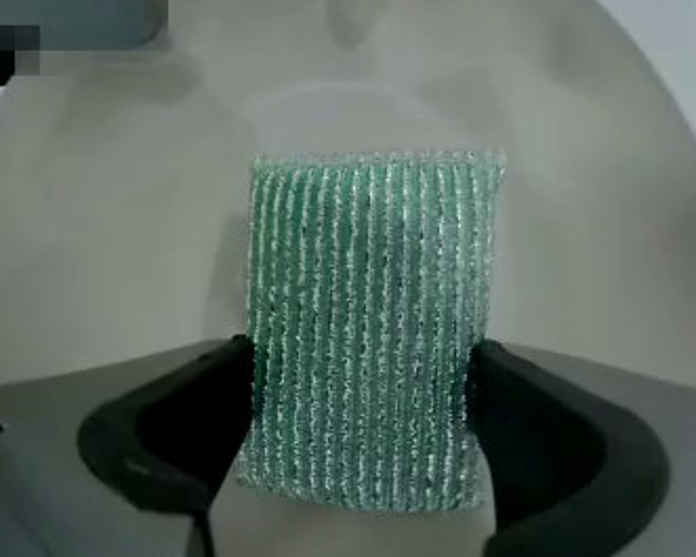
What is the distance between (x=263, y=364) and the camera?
0.09 metres

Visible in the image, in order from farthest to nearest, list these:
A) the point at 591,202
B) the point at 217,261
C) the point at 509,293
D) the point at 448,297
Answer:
the point at 217,261 > the point at 509,293 > the point at 591,202 > the point at 448,297

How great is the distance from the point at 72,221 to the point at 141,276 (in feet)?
0.23

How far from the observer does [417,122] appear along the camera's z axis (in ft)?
0.55

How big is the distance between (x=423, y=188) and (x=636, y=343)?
151mm

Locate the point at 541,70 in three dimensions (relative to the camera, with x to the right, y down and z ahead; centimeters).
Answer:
(9.8, -9.8, 11.9)

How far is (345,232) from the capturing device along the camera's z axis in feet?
0.28

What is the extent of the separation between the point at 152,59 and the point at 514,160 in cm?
23.1

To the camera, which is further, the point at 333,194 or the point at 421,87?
the point at 421,87

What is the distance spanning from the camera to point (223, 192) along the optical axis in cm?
19.8

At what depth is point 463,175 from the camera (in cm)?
8.0

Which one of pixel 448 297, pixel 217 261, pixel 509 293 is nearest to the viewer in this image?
pixel 448 297

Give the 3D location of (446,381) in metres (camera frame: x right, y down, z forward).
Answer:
(0.027, 0.029, 0.088)

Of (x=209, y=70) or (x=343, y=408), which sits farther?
(x=209, y=70)

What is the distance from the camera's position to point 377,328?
3.42 inches

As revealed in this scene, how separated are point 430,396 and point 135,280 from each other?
22.6cm

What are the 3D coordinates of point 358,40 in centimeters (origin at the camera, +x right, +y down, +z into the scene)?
(0.5, -13.5, 14.8)

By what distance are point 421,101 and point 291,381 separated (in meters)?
0.16

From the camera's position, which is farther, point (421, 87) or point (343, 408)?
point (421, 87)

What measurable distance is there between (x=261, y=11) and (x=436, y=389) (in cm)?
19.7

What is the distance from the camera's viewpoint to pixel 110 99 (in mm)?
162

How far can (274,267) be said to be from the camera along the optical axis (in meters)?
0.09

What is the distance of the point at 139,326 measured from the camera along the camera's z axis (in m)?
0.23
